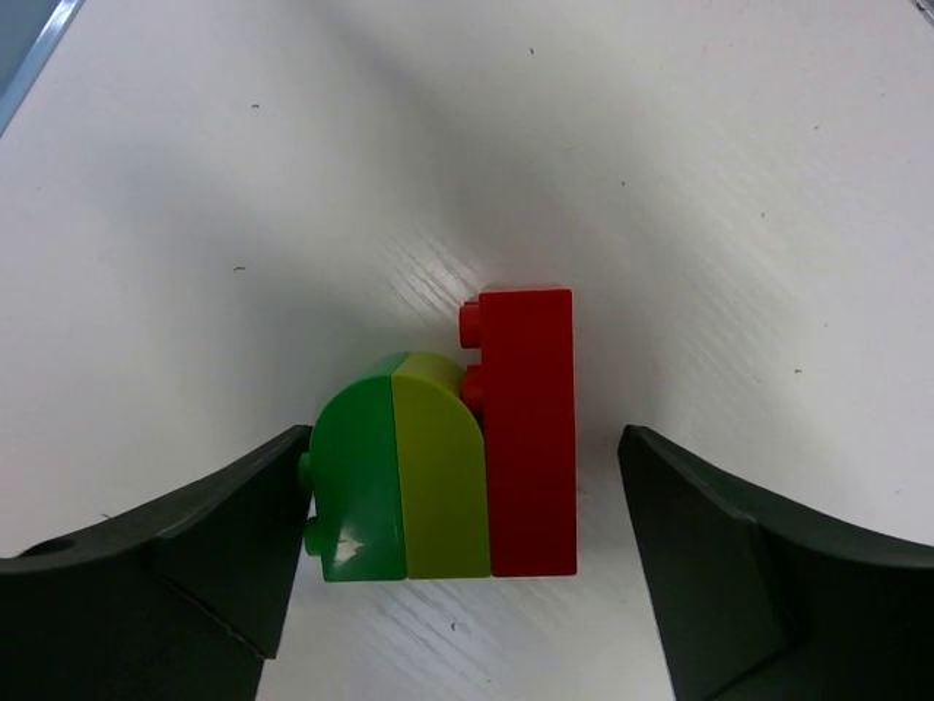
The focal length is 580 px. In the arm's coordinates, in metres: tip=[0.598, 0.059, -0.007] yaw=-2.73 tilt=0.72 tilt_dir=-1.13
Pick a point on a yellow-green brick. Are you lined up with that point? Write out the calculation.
Yellow-green brick: at (440, 438)
Where the gripper would land if lowered vertically: (466, 440)
Gap right in the picture ~ -0.004 m
Gap up in the picture ~ 0.008 m
Picture right, in the arm's axes = (cos(yaw), sin(yaw)) = (cos(-2.73), sin(-2.73)) = (-0.916, -0.400)
Picture up, in the arm's axes = (-sin(yaw), cos(yaw)) = (0.400, -0.916)
Move = gap right * picture right + gap up * picture up = -0.004 * (-0.916, -0.400) + 0.008 * (0.400, -0.916) = (0.007, -0.006) m
Target = tip + move = (0.598, 0.059) + (0.007, -0.006) = (0.605, 0.053) m
Distance to move = sqrt(0.007**2 + (-0.006)**2) = 0.009 m
Lined up (within 0.02 m)? 0.009 < 0.02, so yes
